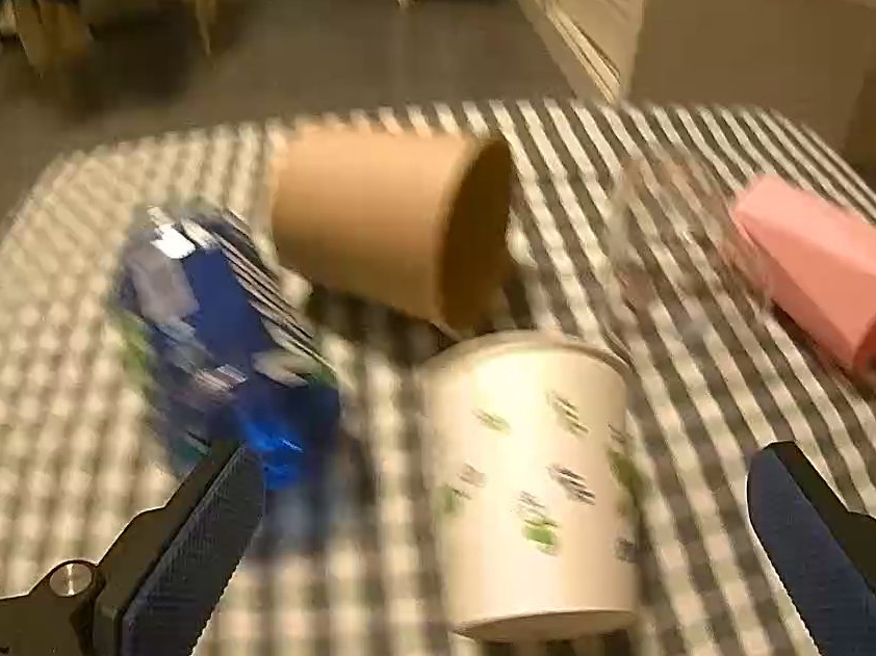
**Question:** If this image had been mistakenly mirrored left-to-right, on which side of the blue bottle seen at (228,339) would the brown paper cup appear, left or right?
**Answer:** left

**Question:** Measuring in pixels up from the bottom edge of the photo, is the blue bottle seen at (228,339) at a lesser height than the brown paper cup?
**Answer:** yes

**Question:** Which side of the blue bottle seen at (228,339), left or right as the camera sees it, would you poke so that it slides farther from the brown paper cup?
**Answer:** right

